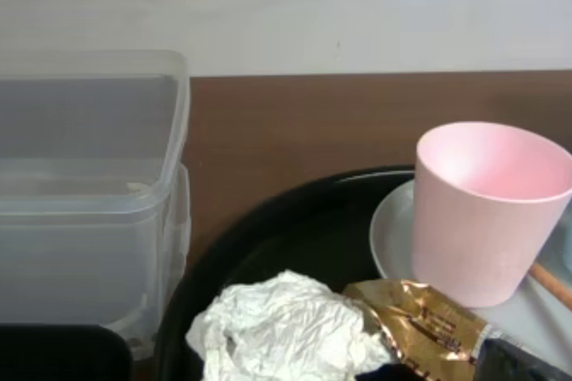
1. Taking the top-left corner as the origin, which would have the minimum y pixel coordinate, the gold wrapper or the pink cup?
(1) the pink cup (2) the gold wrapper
1
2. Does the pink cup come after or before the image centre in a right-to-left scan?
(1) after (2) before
2
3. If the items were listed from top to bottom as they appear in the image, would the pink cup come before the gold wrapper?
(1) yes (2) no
1
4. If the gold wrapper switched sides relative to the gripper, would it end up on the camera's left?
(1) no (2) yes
2
